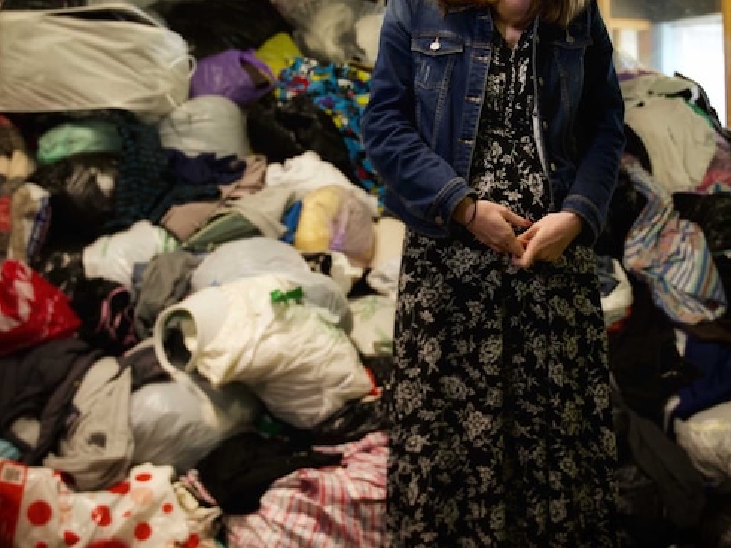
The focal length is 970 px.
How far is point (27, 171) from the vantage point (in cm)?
322

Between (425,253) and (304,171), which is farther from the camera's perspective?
(304,171)

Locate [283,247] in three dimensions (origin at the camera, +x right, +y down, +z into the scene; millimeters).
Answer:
(-255, -82, 3024)

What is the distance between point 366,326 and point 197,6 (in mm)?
1587

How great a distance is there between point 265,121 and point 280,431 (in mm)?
1360

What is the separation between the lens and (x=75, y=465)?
2.46 meters

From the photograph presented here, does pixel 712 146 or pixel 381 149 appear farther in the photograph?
pixel 712 146

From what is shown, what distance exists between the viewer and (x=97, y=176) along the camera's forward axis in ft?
10.4

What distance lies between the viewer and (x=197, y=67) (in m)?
3.68

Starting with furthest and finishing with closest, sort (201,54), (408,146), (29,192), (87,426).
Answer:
(201,54) → (29,192) → (87,426) → (408,146)

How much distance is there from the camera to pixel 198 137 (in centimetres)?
351

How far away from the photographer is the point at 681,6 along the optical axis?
487cm

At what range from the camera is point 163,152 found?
3.41m

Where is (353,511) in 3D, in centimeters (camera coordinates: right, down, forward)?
(-3, 58, 240)

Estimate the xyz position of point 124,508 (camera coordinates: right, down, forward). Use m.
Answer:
(-0.59, 0.57, 2.39)

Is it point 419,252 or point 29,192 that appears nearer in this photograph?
point 419,252

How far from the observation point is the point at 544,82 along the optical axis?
1795mm

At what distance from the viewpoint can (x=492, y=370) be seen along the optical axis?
5.96ft

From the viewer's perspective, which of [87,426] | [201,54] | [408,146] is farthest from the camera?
[201,54]

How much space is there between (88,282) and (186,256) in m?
0.32

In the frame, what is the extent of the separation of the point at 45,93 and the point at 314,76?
105cm

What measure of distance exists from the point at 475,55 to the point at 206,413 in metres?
1.30

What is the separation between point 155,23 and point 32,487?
1.79 metres
